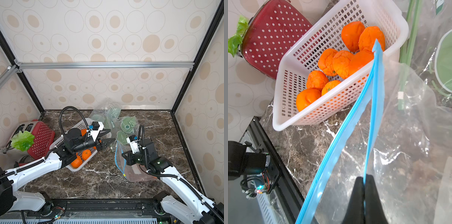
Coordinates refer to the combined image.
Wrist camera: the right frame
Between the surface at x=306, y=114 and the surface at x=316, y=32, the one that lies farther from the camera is the surface at x=316, y=32.
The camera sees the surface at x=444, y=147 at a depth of 0.18 m.
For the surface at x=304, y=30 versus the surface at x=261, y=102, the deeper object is the surface at x=261, y=102.
